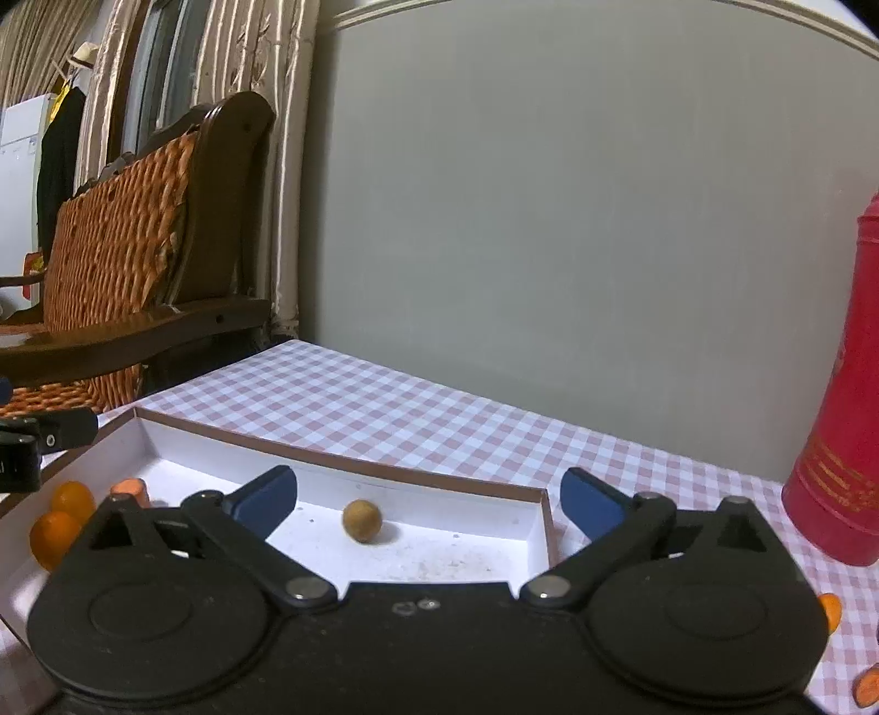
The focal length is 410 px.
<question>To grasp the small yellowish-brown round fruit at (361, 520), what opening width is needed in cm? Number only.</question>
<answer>2.5</answer>
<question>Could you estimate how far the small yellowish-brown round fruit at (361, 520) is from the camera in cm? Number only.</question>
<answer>23.8</answer>
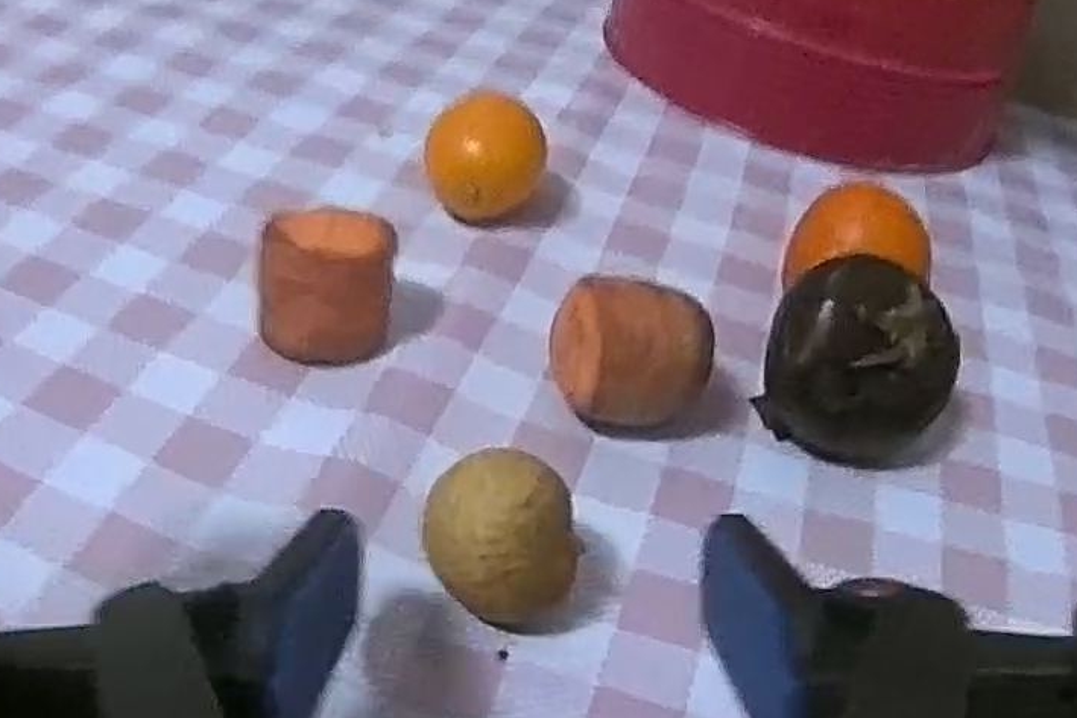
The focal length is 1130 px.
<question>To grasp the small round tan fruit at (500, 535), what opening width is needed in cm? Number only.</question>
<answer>2.4</answer>
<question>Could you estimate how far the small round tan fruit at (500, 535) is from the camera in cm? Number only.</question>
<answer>17.1</answer>
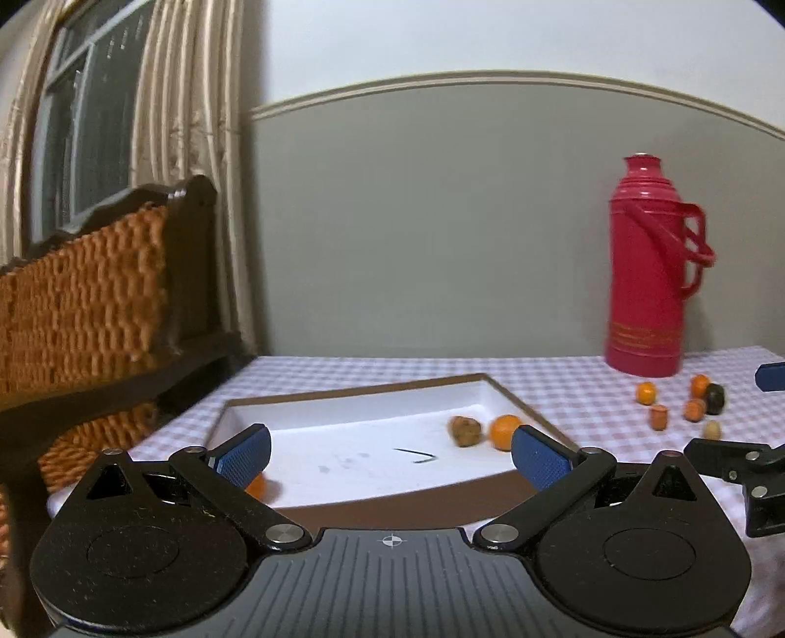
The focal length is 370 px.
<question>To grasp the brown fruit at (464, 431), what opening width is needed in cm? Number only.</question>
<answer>3.6</answer>
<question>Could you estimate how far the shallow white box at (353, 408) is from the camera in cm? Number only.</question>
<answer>43.7</answer>
